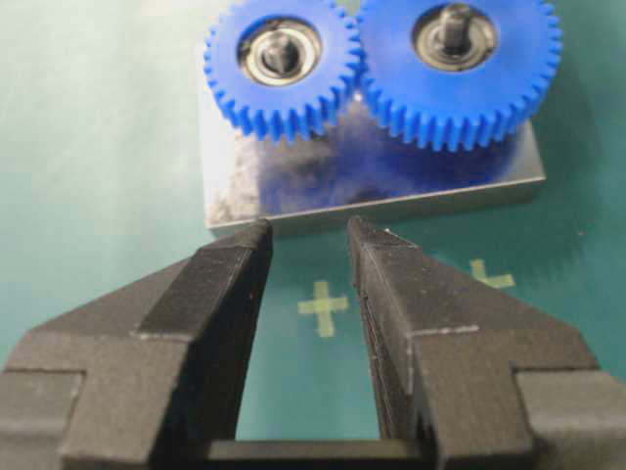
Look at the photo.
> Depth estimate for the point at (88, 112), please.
The camera is 34.1 centimeters from the point at (88, 112).
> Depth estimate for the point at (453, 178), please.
The camera is 28.2 centimeters from the point at (453, 178).
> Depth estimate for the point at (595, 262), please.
The camera is 28.4 centimeters from the point at (595, 262).
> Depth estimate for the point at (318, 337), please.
The camera is 28.5 centimeters from the point at (318, 337).
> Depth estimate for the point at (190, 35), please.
The camera is 35.1 centimeters from the point at (190, 35).
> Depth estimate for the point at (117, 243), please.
The camera is 31.2 centimeters from the point at (117, 243).
